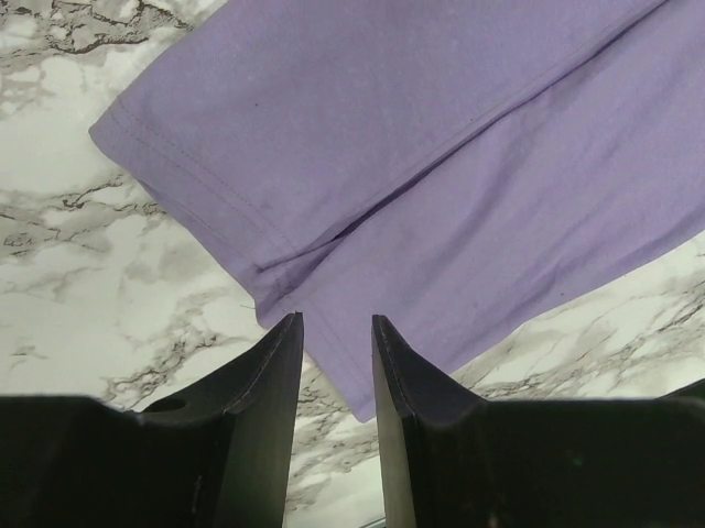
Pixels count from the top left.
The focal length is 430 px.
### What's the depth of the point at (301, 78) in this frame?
about 7.4 inches

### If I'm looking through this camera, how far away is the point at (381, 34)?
about 7.2 inches

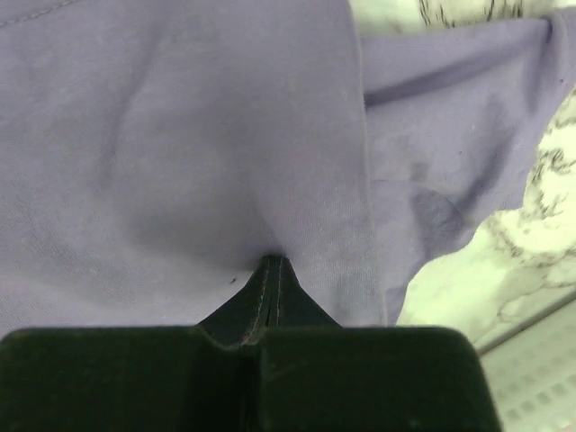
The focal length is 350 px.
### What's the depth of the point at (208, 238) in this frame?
about 5.3 inches

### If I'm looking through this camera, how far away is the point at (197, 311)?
about 6.3 inches

